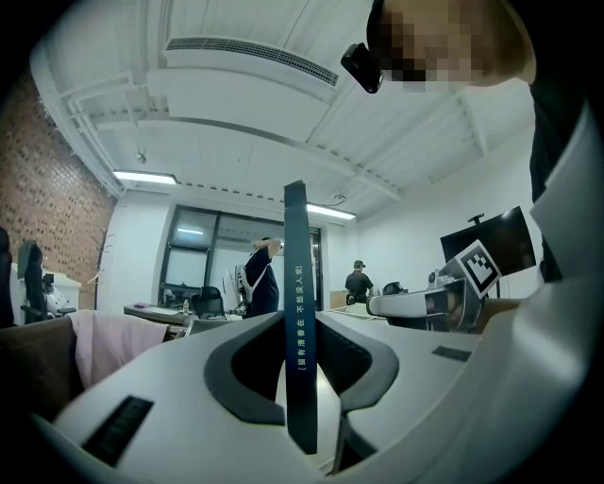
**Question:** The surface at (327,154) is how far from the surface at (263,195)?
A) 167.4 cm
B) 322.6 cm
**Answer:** A

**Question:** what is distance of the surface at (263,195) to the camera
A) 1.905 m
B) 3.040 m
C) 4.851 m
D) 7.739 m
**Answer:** B

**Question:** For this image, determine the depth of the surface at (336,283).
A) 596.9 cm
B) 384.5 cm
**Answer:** B

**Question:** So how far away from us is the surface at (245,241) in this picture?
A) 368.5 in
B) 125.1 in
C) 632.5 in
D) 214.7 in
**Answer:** B

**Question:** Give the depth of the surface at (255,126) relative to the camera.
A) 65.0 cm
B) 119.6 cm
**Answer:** B

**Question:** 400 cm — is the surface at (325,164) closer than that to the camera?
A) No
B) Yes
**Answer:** B

